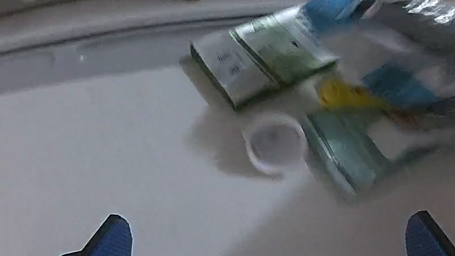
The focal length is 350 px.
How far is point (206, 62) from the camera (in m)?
0.221
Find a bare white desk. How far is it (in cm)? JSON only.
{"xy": [36, 177], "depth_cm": 16.1}
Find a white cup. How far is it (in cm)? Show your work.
Pixel: (275, 143)
Opposite edges: (246, 155), (303, 131)
Size in the image = √((303 - 246)² + (155 - 131)²) = 62 px
Physical size ≈ 3.7 cm
Distance from the camera = focal length · physical size / size in the image = 350 · 3.7 / 62 = 20.9 cm
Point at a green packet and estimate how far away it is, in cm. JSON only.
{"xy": [281, 52], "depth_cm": 23.2}
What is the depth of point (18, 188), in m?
0.154
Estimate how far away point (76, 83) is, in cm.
20.3
